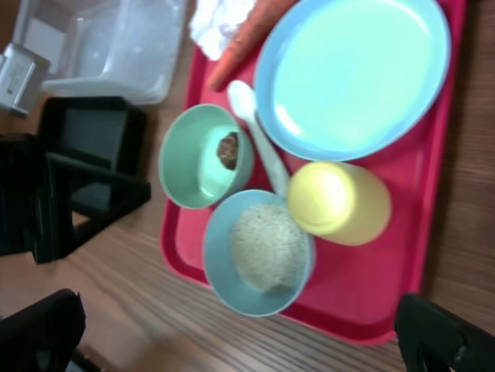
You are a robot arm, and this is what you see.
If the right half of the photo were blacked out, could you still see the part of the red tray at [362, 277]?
no
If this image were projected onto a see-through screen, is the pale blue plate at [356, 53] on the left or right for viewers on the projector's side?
right
